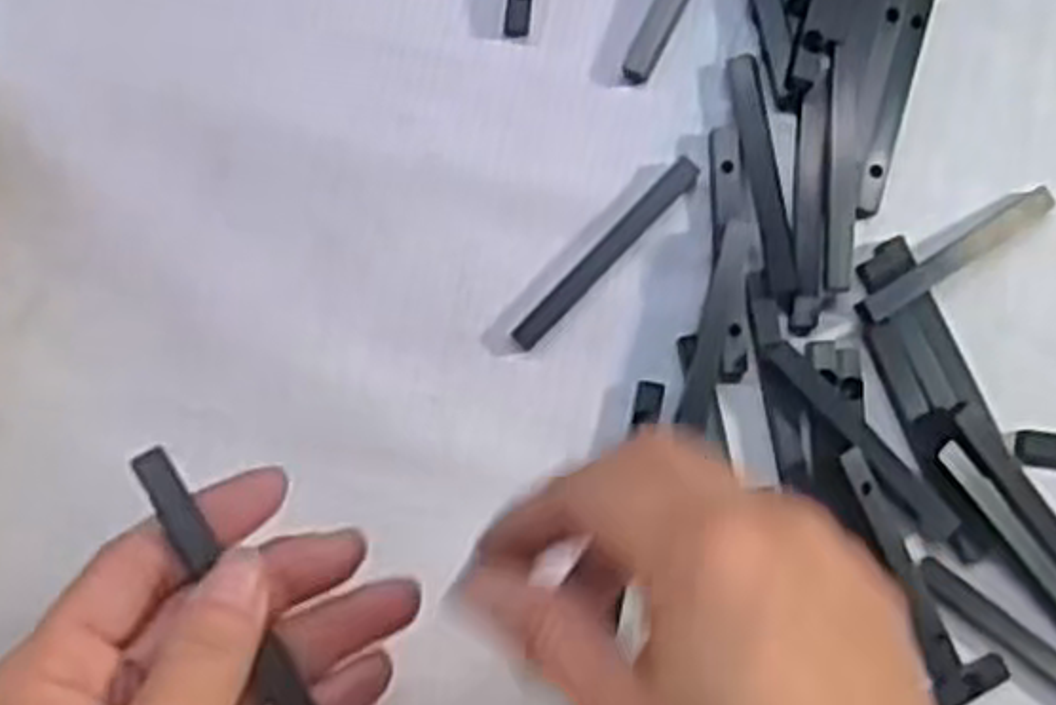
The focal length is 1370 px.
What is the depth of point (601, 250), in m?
0.414
